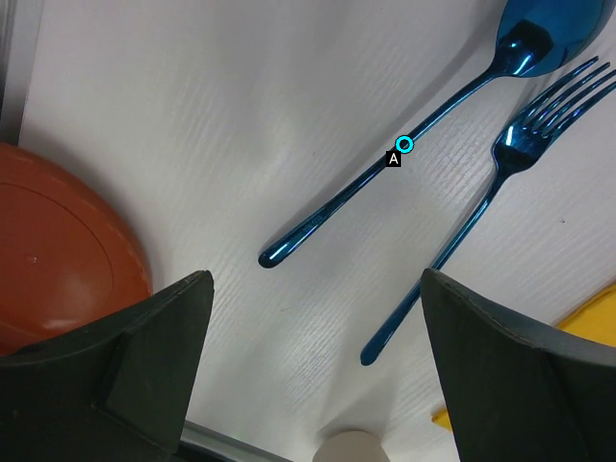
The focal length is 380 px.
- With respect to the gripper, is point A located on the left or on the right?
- right
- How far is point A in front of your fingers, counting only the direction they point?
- approx. 68 mm
